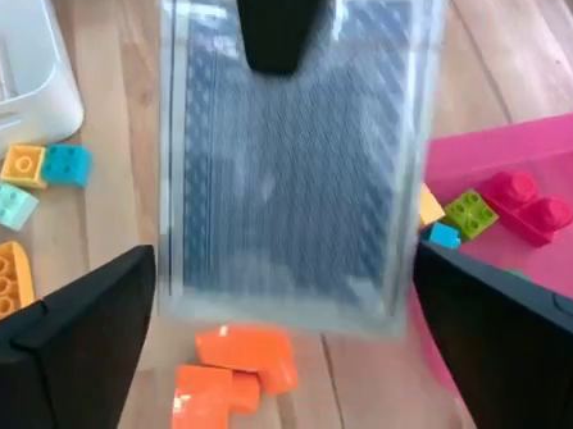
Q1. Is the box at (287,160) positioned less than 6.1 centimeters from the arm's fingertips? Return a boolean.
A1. true

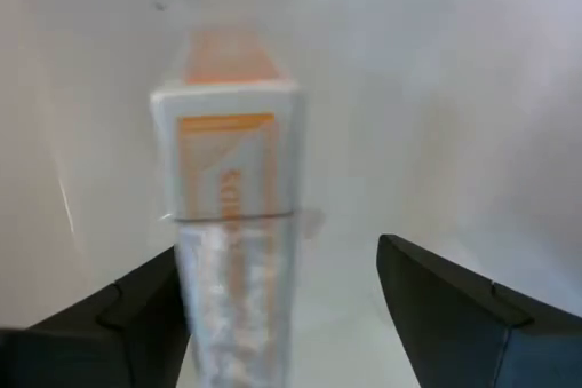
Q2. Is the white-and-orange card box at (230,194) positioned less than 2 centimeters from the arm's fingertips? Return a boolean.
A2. false

